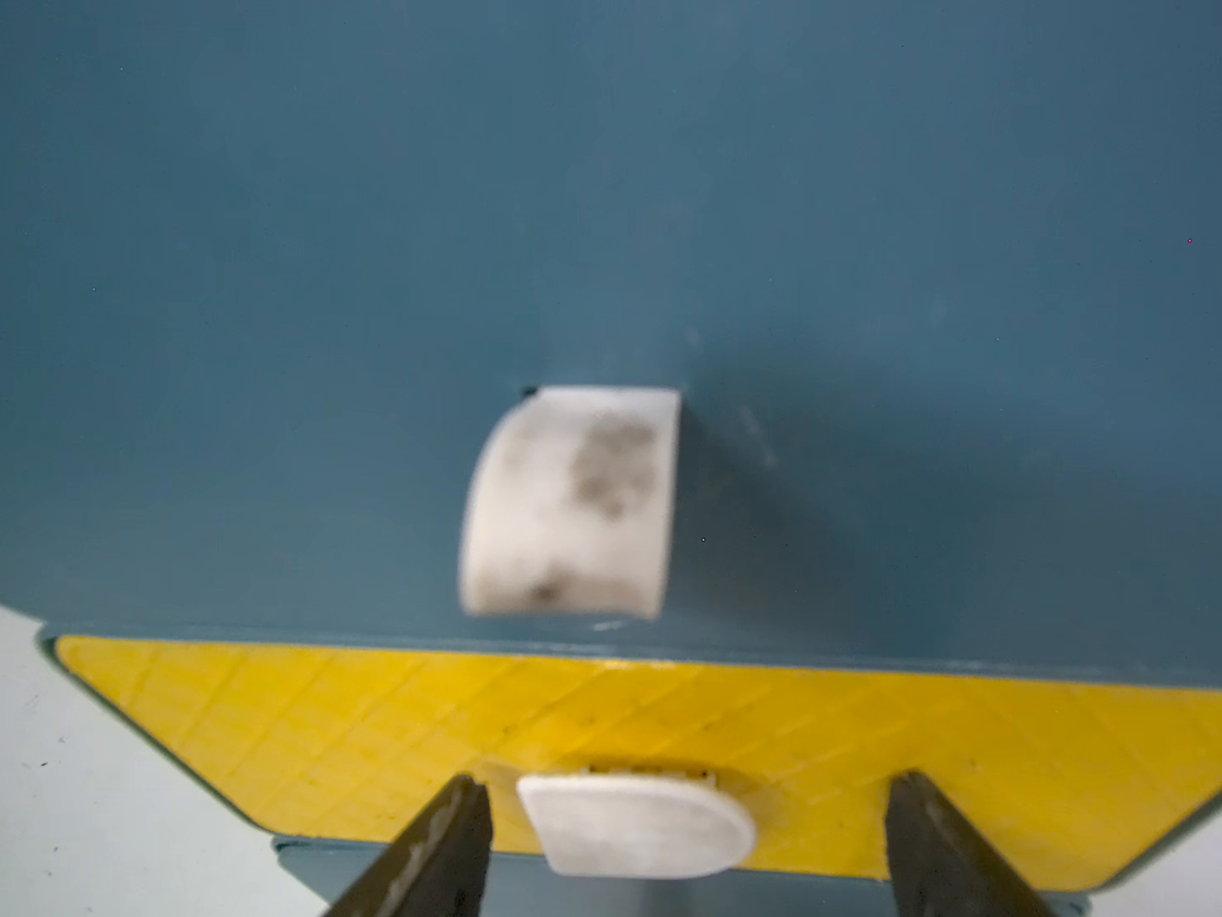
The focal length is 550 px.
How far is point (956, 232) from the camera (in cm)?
4.6
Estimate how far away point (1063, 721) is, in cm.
7.8
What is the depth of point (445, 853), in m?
0.083
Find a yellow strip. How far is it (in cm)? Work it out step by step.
Position in the image: (329, 736)
Edge pixels: (157, 740), (1217, 793)
Size in pixels = sqrt((1217 - 157)**2 + (793 - 740)**2) = 1061 px
Actual size ~ 18.2 cm
Depth = focal length * actual size / size in pixels = 550 * 18.2 / 1061 = 9.4 cm
